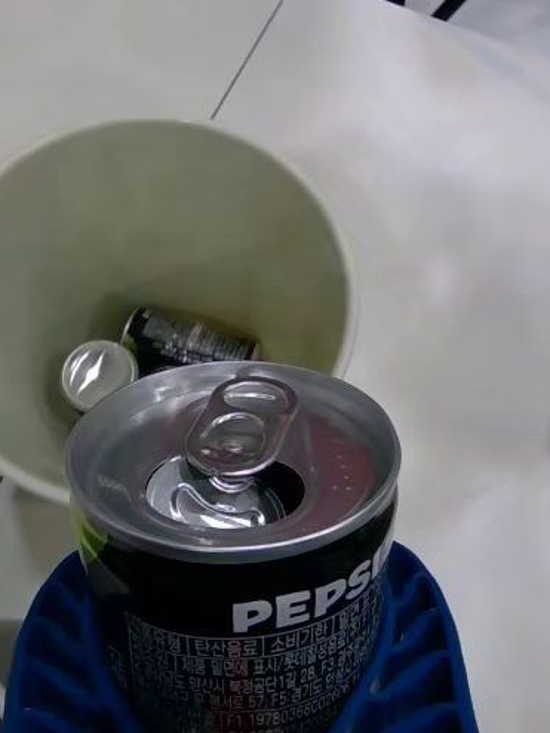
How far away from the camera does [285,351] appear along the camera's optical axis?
407 millimetres

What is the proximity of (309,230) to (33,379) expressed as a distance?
20.0 centimetres

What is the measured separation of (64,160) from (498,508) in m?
0.410

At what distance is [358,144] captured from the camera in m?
0.582

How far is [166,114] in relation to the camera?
22.71 inches

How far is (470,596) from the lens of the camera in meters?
0.457

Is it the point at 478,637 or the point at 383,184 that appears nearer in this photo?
the point at 478,637

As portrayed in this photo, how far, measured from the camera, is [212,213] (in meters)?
0.357

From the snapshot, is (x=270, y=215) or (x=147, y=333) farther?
(x=147, y=333)

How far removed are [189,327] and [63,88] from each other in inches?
12.86

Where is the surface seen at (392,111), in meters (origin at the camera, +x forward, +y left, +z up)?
(0.599, -0.120, 0.262)

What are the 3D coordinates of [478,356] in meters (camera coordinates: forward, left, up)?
(0.520, -0.178, 0.009)

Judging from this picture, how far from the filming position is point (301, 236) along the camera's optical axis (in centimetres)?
32.5

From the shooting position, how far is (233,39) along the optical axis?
61.4 cm

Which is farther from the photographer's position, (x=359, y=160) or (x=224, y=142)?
(x=359, y=160)

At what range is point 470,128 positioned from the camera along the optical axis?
1.969 feet

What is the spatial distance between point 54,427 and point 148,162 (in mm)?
180

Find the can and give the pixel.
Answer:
(237, 526)
